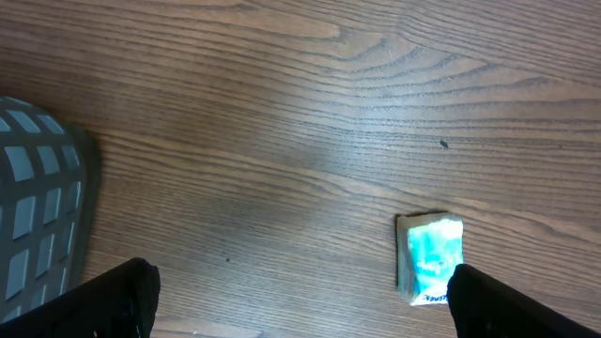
The camera is separated from the teal plastic packet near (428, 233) by 249 mm.
The teal plastic packet lies to the gripper's right.
From the end effector fingertips to the grey basket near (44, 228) it is 182 mm.
